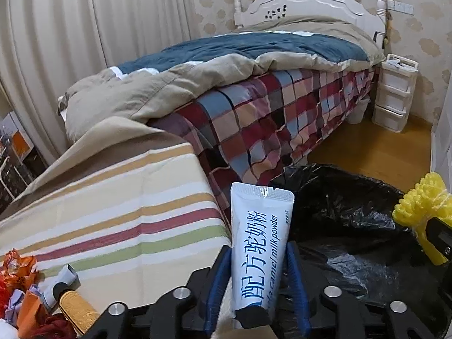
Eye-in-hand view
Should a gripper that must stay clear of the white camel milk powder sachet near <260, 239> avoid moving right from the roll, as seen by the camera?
no
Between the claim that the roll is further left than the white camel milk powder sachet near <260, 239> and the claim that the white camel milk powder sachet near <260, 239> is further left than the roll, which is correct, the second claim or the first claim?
the second claim
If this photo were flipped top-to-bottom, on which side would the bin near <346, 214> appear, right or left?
right
